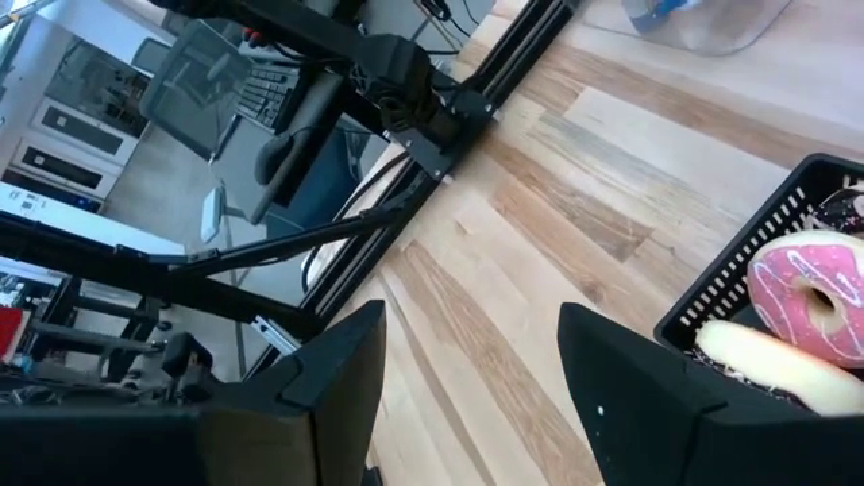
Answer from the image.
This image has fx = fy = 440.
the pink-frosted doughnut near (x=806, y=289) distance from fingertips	26.2 centimeters
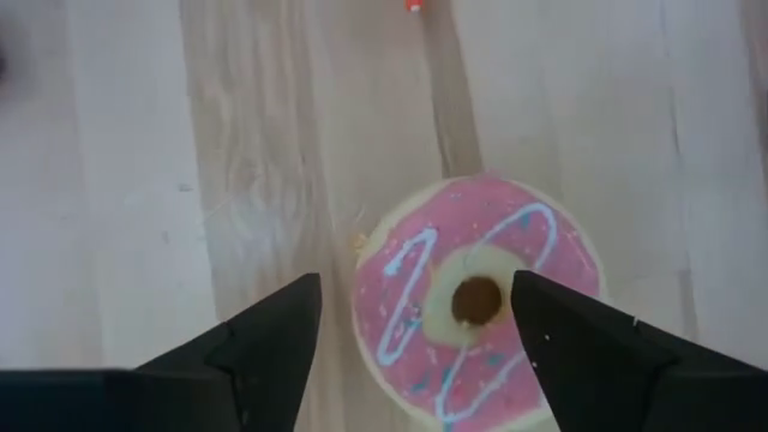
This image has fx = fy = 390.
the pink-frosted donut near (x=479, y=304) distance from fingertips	2.3 centimeters
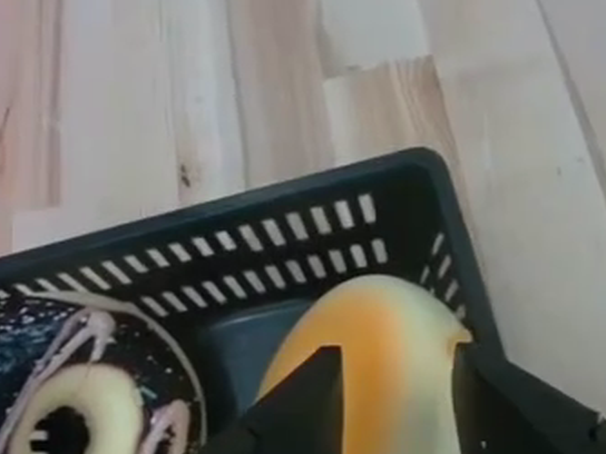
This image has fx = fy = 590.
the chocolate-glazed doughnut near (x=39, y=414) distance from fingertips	9.5 centimeters
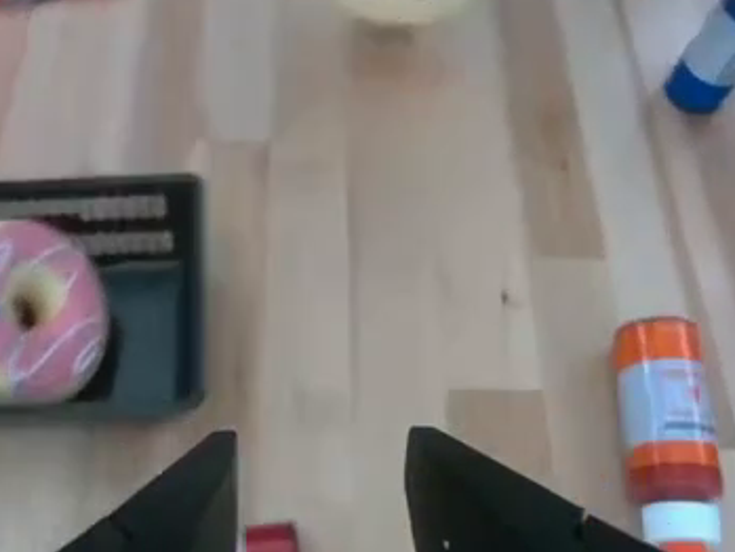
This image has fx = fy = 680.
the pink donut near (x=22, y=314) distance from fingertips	21.1 centimeters
